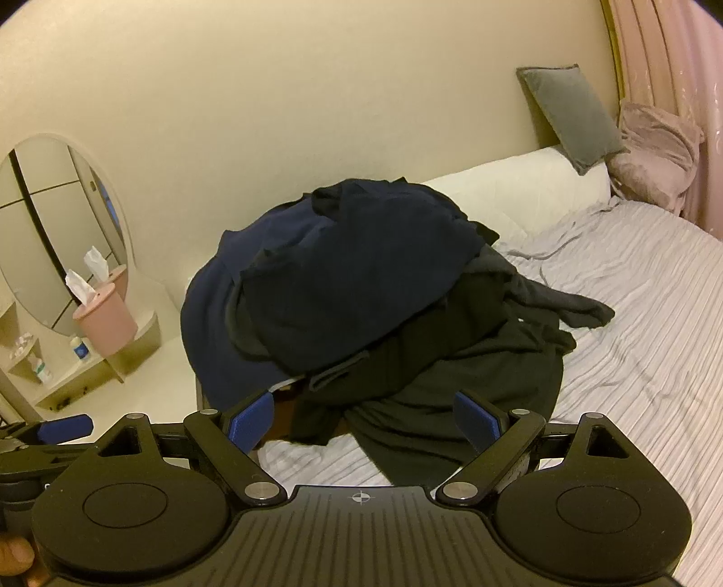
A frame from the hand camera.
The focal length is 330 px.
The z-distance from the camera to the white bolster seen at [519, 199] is 79 cm.
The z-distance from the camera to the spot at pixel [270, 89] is 58 cm.
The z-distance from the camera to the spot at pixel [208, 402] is 58 cm.
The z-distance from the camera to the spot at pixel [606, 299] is 57 cm.
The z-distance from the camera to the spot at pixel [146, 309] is 67 cm.
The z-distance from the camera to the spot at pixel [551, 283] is 66 cm.
